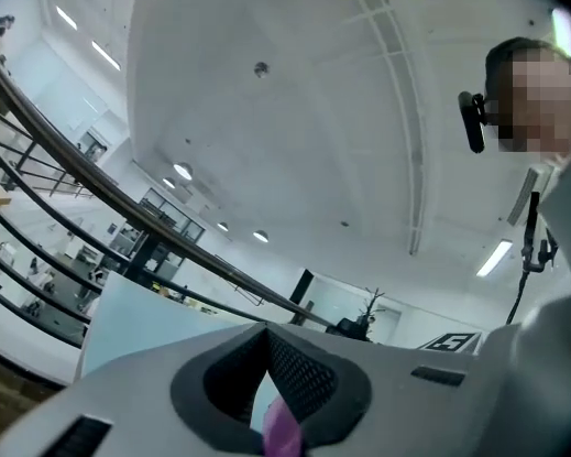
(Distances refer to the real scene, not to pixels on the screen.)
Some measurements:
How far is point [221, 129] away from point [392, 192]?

It comes to 364.8 cm.

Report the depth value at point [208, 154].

I'd estimate 395.2 cm.

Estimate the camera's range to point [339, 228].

Approximately 468.5 cm.

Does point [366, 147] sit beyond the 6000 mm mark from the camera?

nope

